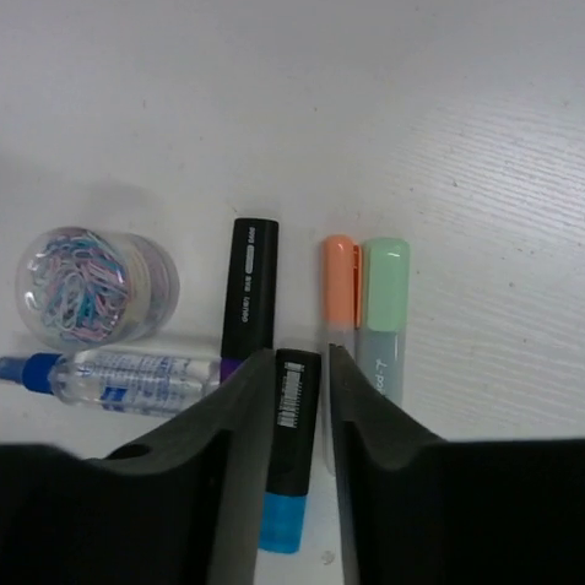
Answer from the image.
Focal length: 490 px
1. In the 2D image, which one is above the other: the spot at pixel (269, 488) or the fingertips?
The fingertips
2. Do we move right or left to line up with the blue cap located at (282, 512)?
Left
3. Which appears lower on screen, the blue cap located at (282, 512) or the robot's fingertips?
The blue cap located at (282, 512)
